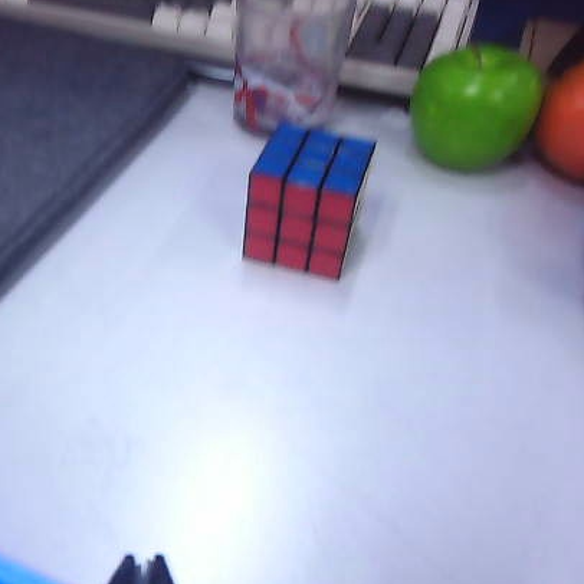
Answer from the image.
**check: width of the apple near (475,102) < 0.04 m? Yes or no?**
No

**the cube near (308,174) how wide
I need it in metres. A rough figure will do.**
Looks like 0.06 m.

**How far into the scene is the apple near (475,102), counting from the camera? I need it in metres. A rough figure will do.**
Somewhere near 0.41 m.

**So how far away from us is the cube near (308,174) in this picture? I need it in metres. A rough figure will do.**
0.34 m from the camera.

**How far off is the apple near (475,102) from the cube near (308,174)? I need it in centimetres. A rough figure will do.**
Close to 15 cm.

